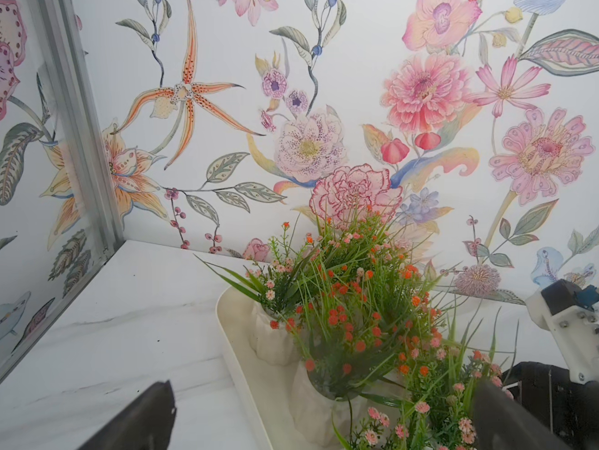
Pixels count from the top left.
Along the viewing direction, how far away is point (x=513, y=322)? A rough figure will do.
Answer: 56 cm.
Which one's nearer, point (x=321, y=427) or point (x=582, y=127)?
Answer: Point (x=321, y=427).
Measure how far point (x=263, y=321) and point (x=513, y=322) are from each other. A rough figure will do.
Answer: 49 cm.
